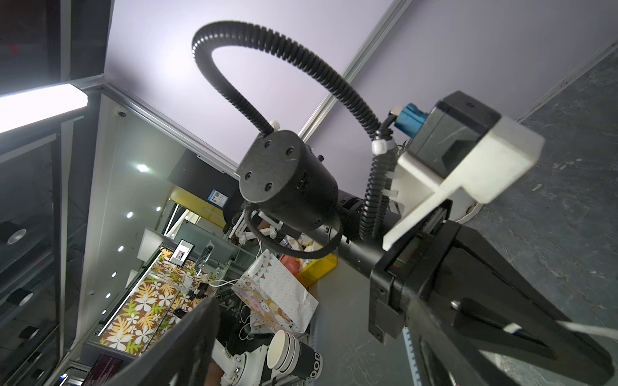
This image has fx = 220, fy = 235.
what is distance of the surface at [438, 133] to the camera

I'd say 104 millimeters.

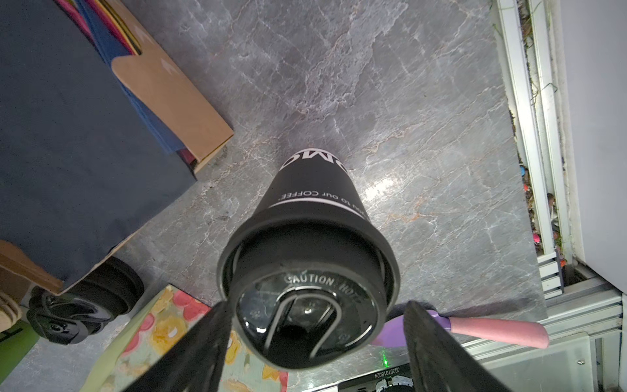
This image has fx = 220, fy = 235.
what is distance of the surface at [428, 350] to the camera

I'd say 72 millimeters.

